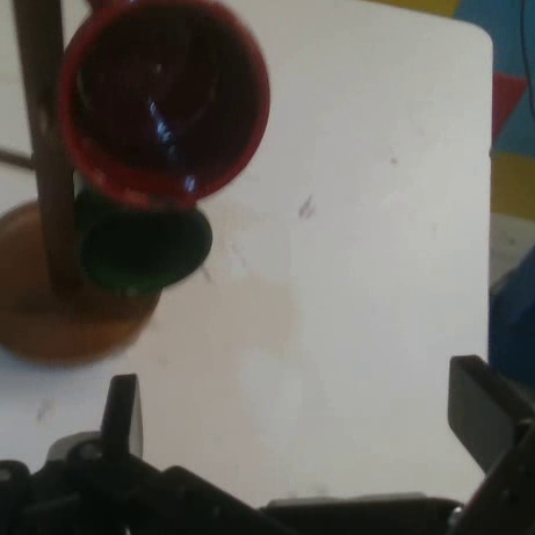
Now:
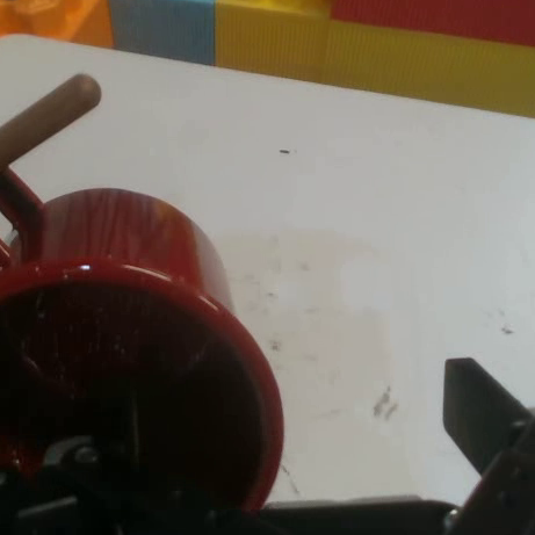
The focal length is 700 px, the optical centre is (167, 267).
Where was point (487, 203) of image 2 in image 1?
[385, 76]
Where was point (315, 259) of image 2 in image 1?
hidden
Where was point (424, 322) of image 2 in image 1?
[336, 157]
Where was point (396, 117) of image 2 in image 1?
[319, 10]
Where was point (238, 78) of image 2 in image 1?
out of view
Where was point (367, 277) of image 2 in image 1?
[295, 126]
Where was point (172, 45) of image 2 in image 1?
out of view
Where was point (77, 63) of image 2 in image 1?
out of view
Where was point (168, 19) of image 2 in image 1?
out of view
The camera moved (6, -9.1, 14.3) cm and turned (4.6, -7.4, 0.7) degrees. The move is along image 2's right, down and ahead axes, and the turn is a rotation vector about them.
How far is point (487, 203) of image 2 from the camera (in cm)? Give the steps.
In image 1: (385, 76)
Lens distortion: small
Corrected for the turn = (385, 76) rotated by (-4.6, 7.4, -0.7) degrees = (481, 124)
Shift in y = 124 - 203 = -79 px
Pixels from centre = 124 - 267 = -143 px
Depth = (focal length * move down - pixels from centre * move ahead) / shift = (700 * (-9.1) - (-143) * 14.3) / (-79) = (-6370 - (-2044.9)) / (-79) = -4325.1 / (-79) = 54.7 cm
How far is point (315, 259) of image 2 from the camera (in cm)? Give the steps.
In image 1: hidden, so can't triangulate
Depth ~ 52.5 cm
